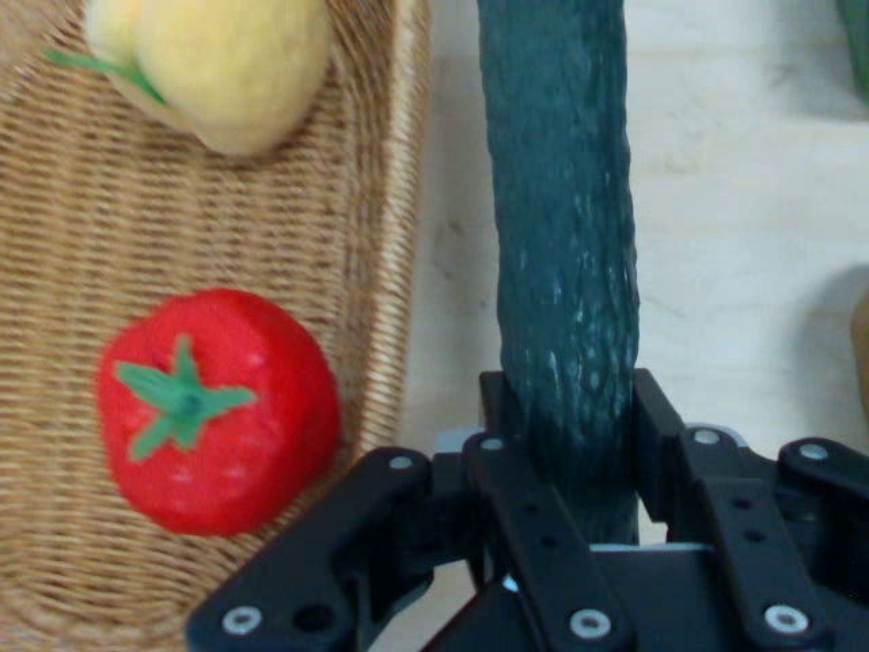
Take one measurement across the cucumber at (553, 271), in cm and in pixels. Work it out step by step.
Physical size ≈ 3.0 cm
Edge pixels: (499, 274), (636, 267)
Apparent size = √((636 − 499)² + (274 − 267)²) = 137 px
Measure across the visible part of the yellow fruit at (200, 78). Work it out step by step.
Physical size ≈ 7.3 cm
Edge pixels: (109, 78), (323, 78)
Apparent size = 323 − 109 = 214 px
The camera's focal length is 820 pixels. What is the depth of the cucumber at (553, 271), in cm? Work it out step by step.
Depth = focal length × physical size ÷ apparent size = 820 × 3.0 ÷ 137 = 18.0 cm
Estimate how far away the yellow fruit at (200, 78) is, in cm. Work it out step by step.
Depth = focal length × physical size ÷ apparent size = 820 × 7.3 ÷ 214 = 28.0 cm
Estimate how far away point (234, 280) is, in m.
0.330
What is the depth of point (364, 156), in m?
0.325
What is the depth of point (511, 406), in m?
0.181
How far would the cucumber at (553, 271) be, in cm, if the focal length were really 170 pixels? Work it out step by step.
Depth = focal length × physical size ÷ apparent size = 170 × 3.0 ÷ 137 = 3.7 cm
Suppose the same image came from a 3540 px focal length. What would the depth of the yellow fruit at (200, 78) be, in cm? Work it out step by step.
Depth = focal length × physical size ÷ apparent size = 3540 × 7.3 ÷ 214 = 120.8 cm
